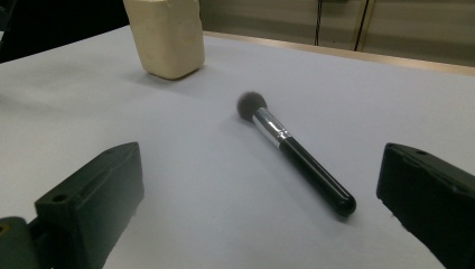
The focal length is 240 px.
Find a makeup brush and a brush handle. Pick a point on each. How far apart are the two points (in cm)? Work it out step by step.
Makeup brush: at (252, 111), depth ≈ 25.5 cm
Brush handle: at (338, 198), depth ≈ 16.8 cm
Difference across the image ≈ 8.7 cm
Depth difference = 25.5 - 16.8 = 8.7 cm
Total distance = √(difference across the image² + depth difference²) = √(8.7² + 8.7²) = 12.3 cm
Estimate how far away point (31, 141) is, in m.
0.260
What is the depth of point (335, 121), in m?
0.261
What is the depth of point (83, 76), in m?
0.392
